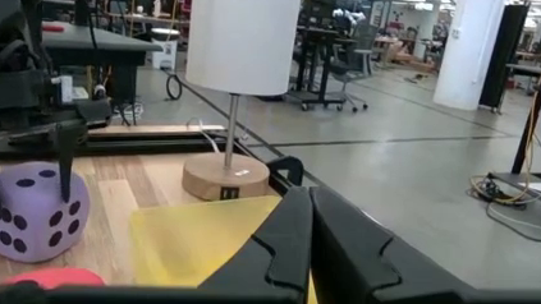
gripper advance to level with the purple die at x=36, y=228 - 262 millimetres
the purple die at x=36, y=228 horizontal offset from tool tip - 247 millimetres to the left
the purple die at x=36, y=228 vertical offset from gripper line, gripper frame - 183 millimetres down
